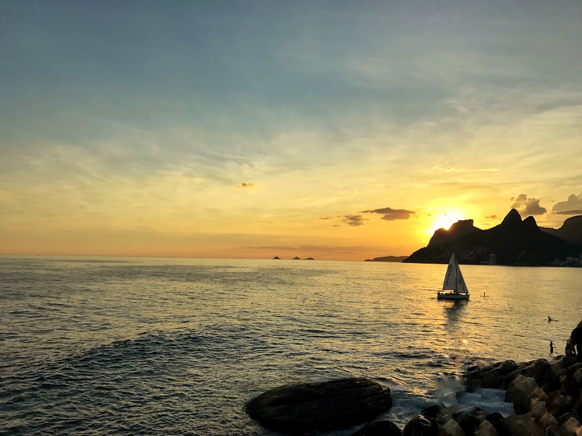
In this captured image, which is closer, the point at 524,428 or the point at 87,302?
the point at 524,428

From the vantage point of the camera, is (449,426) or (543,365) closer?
(449,426)

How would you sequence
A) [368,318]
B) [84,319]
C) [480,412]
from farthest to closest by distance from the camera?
1. [368,318]
2. [84,319]
3. [480,412]

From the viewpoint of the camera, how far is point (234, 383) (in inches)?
1231

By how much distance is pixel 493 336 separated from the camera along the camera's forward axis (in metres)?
55.3

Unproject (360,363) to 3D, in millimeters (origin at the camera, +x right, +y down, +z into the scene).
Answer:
(7415, 15481, 38125)

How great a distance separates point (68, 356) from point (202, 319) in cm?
2525

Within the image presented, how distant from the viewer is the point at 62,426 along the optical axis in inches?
906

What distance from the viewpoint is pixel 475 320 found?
7081 cm

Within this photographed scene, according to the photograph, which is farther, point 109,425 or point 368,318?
point 368,318

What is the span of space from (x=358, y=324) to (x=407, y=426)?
4136cm

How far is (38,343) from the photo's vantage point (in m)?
41.4

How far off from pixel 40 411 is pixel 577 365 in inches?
1527

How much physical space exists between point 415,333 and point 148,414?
42928mm

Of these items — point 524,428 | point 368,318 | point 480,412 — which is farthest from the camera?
point 368,318

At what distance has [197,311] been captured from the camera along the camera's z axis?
68.8m

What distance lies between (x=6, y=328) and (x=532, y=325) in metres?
84.0

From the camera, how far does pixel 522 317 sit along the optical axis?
73750mm

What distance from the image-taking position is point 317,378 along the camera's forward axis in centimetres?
3256

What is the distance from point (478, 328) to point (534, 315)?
2392 cm

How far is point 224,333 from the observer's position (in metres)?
50.4

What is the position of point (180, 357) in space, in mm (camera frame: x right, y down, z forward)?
(-11835, 15021, 38375)

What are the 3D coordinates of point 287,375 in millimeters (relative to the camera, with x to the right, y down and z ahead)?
(-354, 14734, 33469)
